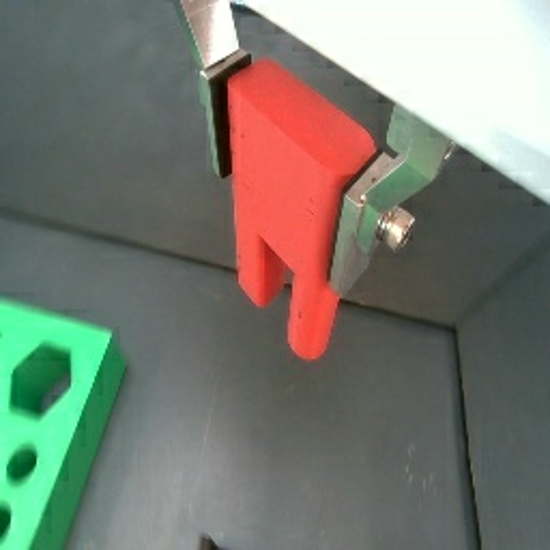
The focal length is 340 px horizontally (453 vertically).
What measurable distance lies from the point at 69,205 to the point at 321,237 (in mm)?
389

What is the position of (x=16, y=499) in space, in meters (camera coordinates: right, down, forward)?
(-0.186, 0.124, 0.245)

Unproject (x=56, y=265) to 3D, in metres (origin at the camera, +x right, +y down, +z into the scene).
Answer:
(-0.252, -0.008, 0.395)

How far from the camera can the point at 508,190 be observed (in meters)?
0.342

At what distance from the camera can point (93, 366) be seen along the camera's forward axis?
11.48 inches

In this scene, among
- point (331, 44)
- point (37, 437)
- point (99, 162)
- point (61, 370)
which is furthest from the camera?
point (99, 162)

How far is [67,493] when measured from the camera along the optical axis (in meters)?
0.270

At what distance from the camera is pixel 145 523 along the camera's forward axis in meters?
0.285

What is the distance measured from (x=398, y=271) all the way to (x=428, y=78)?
1.058ft

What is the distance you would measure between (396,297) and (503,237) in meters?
0.118

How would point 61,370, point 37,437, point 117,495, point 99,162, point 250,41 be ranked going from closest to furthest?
point 37,437, point 117,495, point 61,370, point 250,41, point 99,162

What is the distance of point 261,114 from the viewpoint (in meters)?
0.122

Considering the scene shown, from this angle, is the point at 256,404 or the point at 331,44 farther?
the point at 256,404

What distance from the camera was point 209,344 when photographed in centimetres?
36.1

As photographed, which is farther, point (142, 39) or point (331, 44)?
point (142, 39)

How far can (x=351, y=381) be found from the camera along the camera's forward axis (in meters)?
0.350

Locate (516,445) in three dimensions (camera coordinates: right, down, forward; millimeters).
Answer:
(218, 113, 292)

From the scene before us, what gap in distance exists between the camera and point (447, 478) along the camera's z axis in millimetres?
313

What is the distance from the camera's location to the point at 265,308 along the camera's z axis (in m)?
0.383

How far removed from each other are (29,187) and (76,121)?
0.304 feet

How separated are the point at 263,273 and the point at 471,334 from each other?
0.951 ft

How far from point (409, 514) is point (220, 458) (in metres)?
0.175

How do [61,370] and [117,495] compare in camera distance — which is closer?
[117,495]
